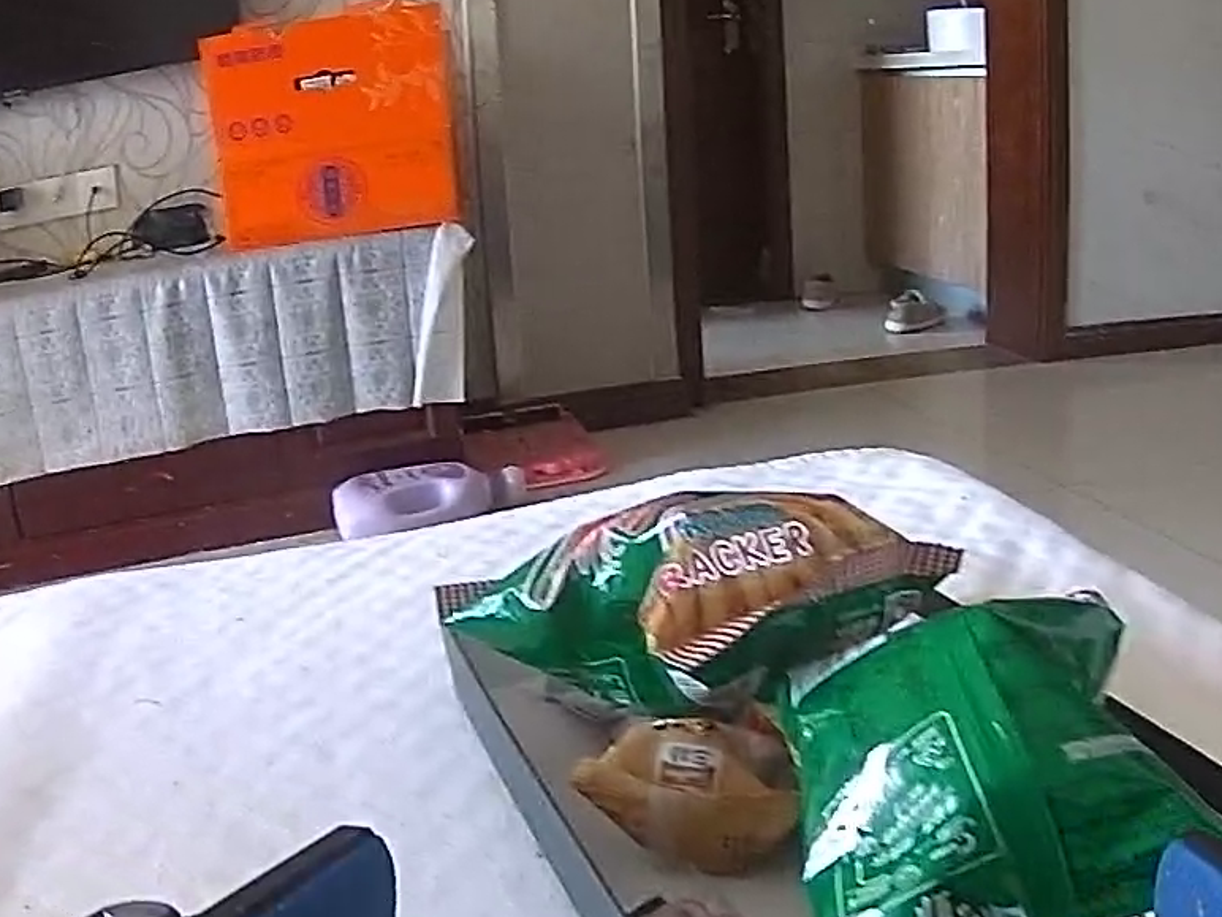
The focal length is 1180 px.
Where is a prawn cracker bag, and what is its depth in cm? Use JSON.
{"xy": [735, 586], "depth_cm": 32.5}
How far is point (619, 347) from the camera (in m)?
2.458
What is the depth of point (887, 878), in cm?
25.7
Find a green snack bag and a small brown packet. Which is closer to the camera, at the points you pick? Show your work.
Green snack bag: pixel (941, 824), depth ≈ 25.3 cm
Small brown packet: pixel (687, 792), depth ≈ 34.0 cm
Depths: 25.3 < 34.0
Answer: green snack bag
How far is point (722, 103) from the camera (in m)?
3.598
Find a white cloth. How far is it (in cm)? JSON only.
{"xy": [38, 745], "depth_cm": 43.6}
